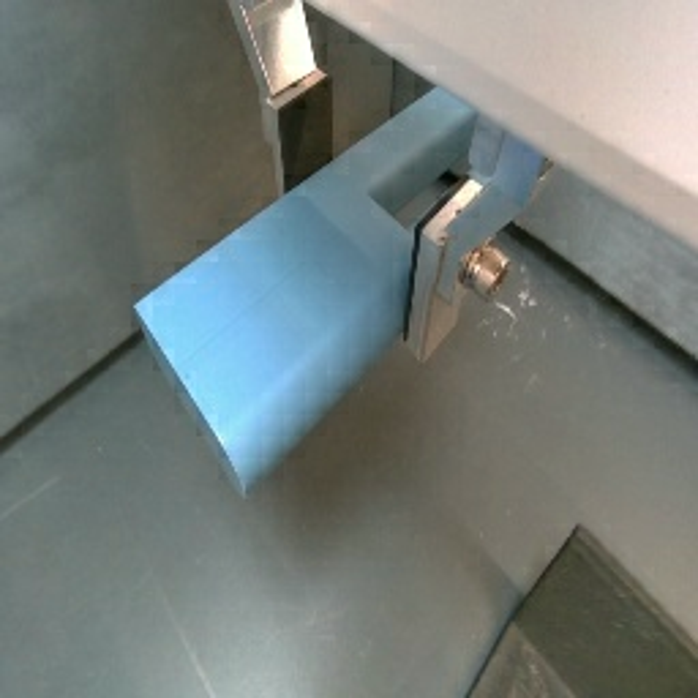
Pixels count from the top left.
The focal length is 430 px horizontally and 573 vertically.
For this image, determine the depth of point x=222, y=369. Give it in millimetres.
115
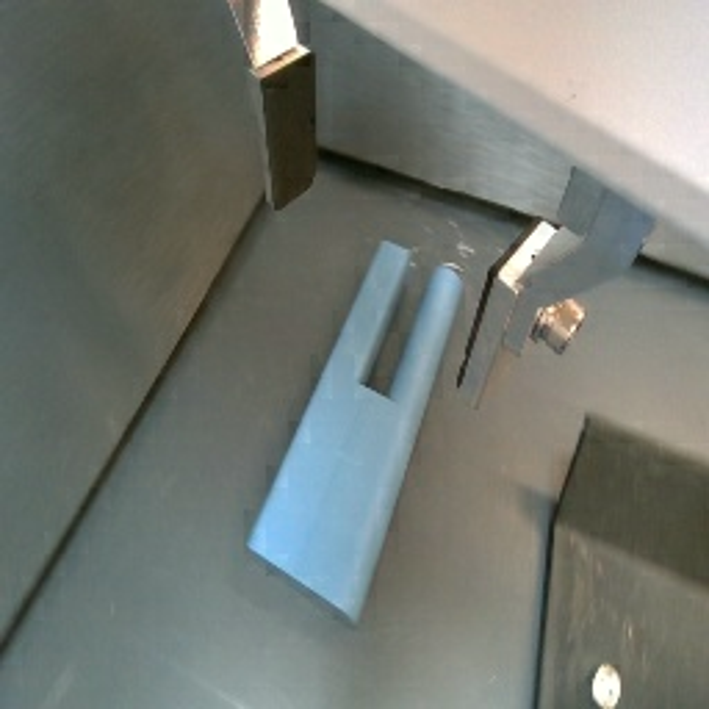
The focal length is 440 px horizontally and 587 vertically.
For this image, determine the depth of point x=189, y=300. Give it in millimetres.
248
